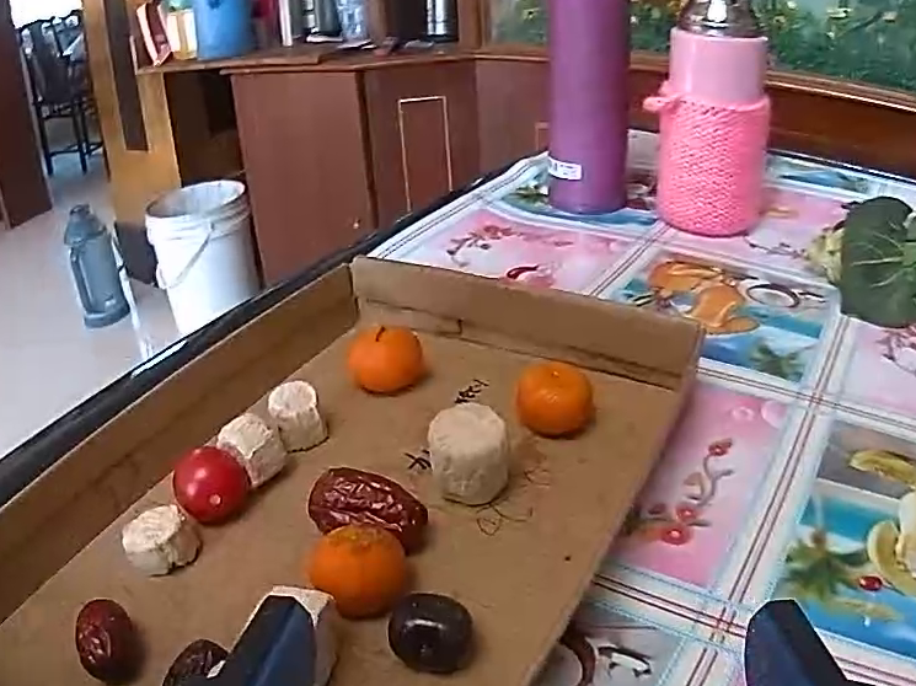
How far is the pink knitted flask at (712, 106) from the smooth dark round fruit at (432, 633), in m? -> 0.396 m.
To grasp the smooth dark round fruit at (432, 633), what opening width is needed, in m? -> 0.026 m.
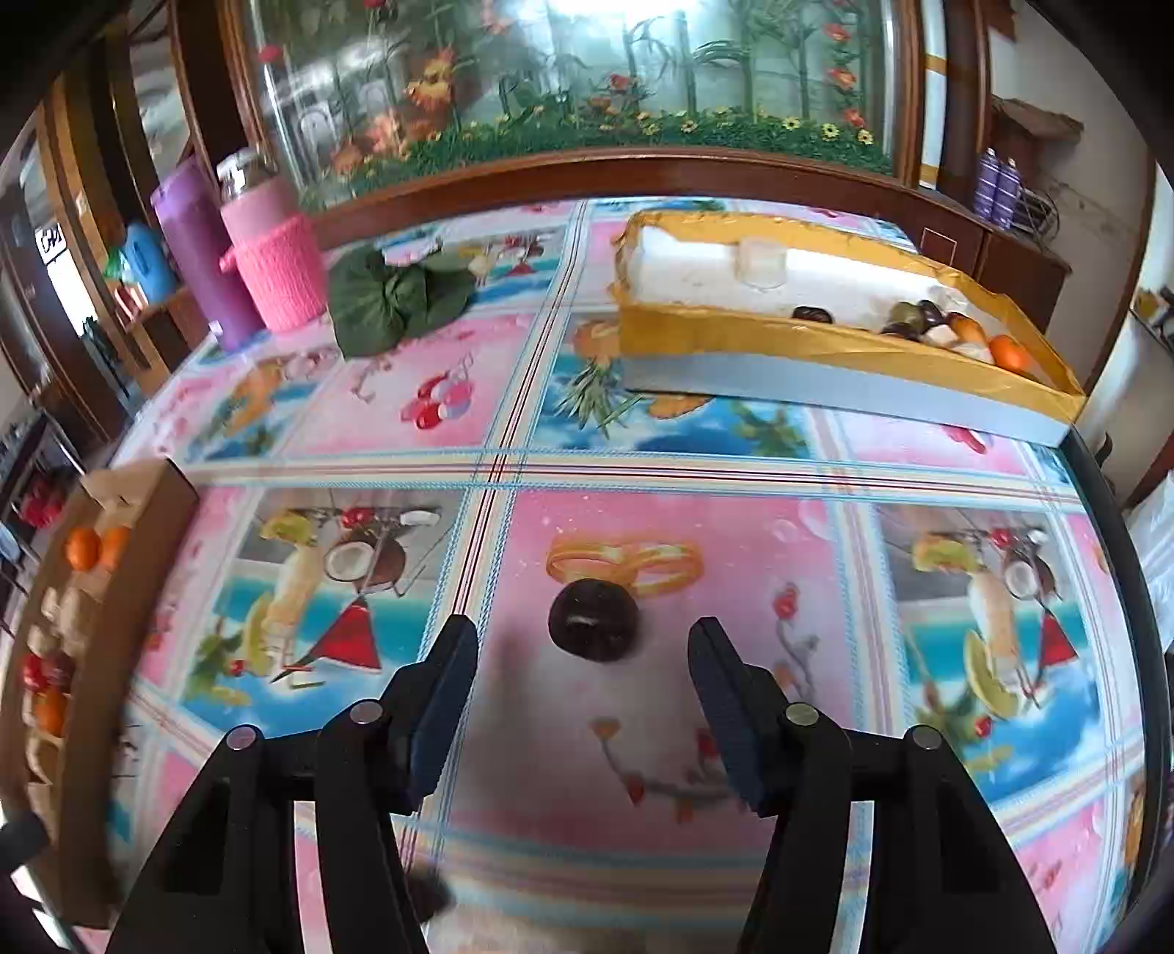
How far is the purple bottle at (234, 319) from the smooth dark round fruit at (593, 621), in m? -> 0.474 m.
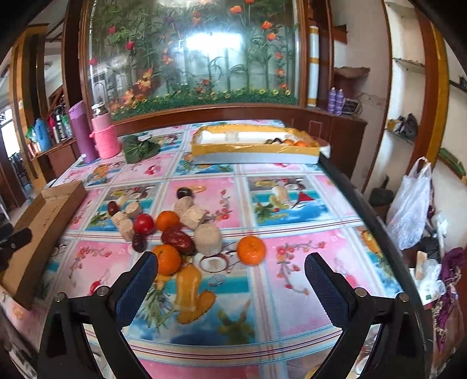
How far is the orange at (250, 247) from the tomato at (143, 224), in m? -> 0.143 m.
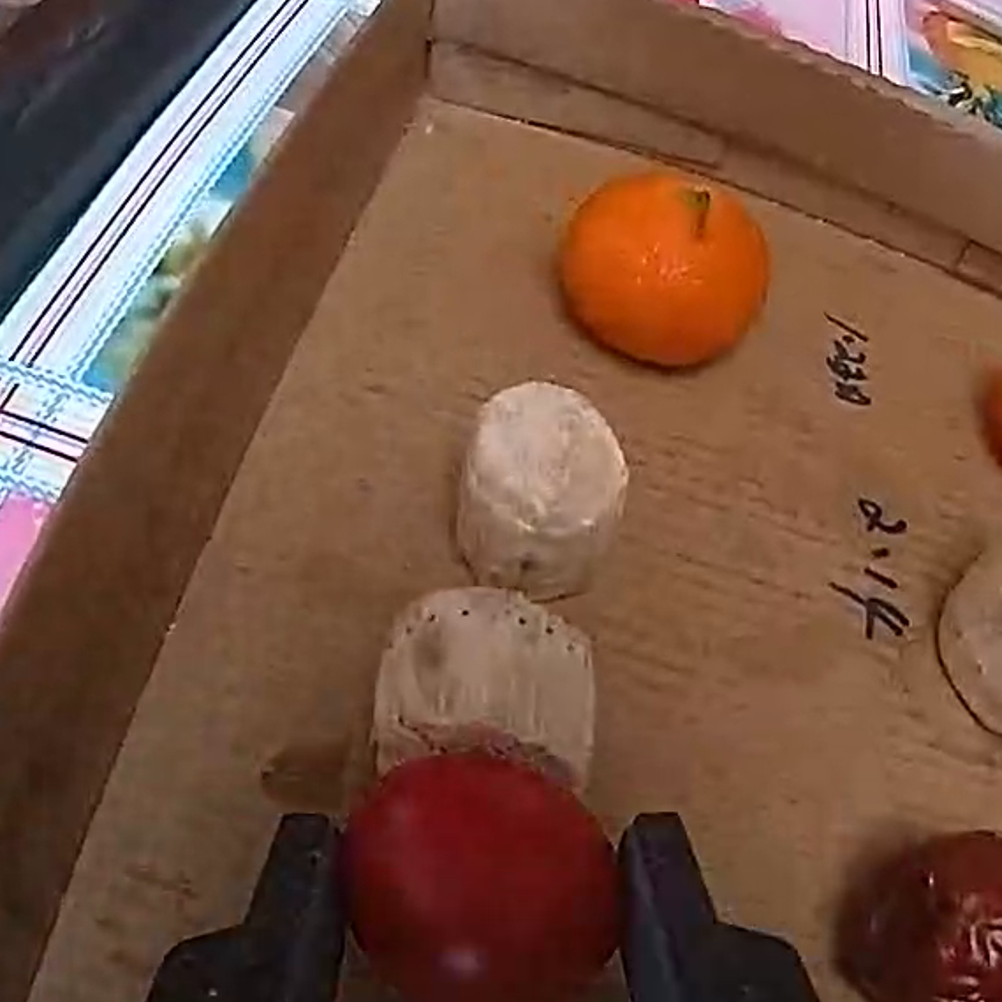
How far is the red tomato at (472, 872) from the orange at (659, 261), in m? -> 0.105 m.
